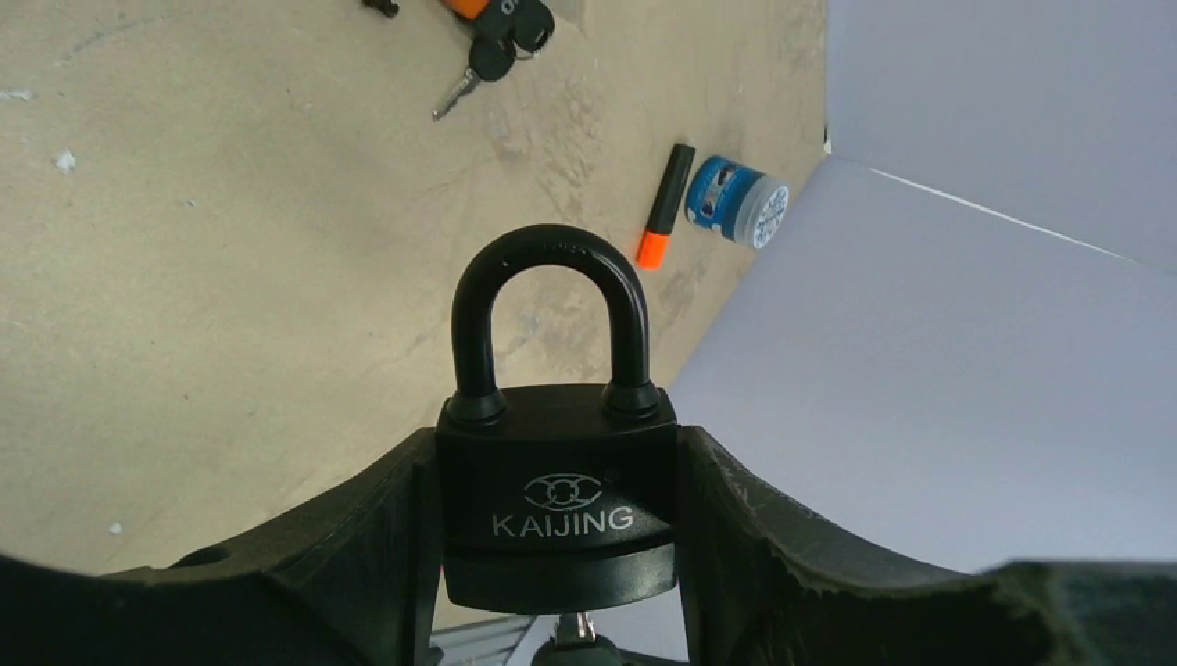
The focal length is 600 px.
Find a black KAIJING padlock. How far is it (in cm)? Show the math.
Location: (553, 451)
Opposite edges: (556, 225), (556, 612)
Apparent size = 612 - 225 = 387 px
Real size ≈ 8.0 cm
Depth = focal length * real size / apparent size = 600 * 8.0 / 387 = 12.4 cm
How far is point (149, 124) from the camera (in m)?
0.20
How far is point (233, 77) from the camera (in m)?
0.21
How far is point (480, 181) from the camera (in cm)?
33.0
